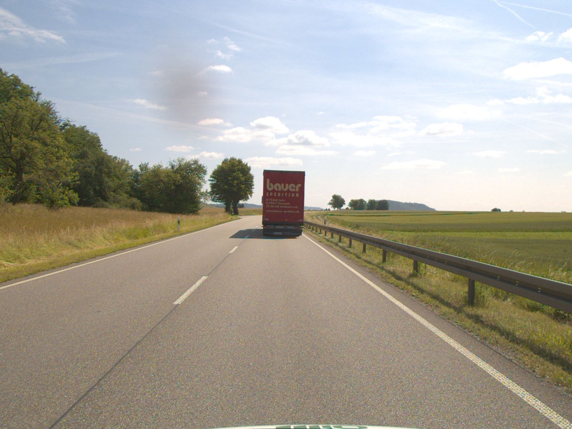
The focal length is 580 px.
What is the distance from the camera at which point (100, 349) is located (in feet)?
21.2

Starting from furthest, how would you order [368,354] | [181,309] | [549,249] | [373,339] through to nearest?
[549,249]
[181,309]
[373,339]
[368,354]

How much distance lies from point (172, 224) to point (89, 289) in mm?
34437

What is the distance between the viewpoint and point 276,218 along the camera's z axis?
34.6 metres

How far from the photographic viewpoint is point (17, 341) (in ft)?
22.4

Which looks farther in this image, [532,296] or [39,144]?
[39,144]

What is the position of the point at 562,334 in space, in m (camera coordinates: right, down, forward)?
(3.26, 1.35, 6.79)

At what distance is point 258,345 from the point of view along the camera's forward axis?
22.1 feet

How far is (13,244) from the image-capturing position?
20.9m

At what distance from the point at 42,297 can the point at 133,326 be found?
11.8 ft

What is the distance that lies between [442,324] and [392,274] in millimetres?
6207

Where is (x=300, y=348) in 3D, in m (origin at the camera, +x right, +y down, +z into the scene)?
(0.16, 1.47, 6.67)

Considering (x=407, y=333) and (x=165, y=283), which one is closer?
(x=407, y=333)

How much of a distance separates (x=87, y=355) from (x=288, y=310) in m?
3.61

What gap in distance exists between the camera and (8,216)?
37.0m

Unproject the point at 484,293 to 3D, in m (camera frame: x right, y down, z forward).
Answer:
(4.04, 1.53, 11.72)

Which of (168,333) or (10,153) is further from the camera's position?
(10,153)

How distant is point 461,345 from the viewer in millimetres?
6781

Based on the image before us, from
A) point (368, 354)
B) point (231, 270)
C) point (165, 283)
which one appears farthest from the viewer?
point (231, 270)

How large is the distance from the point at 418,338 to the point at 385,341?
1.48 feet

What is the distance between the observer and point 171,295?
1042cm

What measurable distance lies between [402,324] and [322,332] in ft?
4.38

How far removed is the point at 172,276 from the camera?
13521mm
